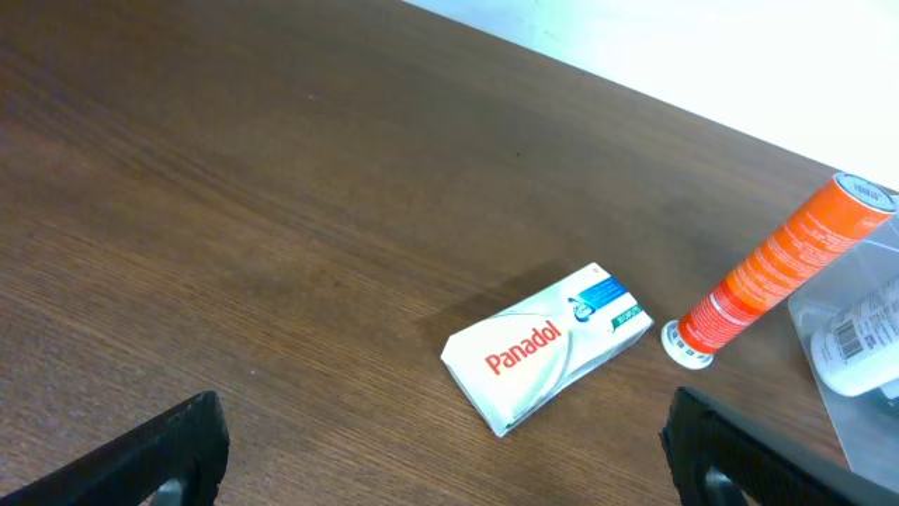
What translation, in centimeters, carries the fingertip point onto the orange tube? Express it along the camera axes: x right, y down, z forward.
(17.5, -5.5, 10.1)
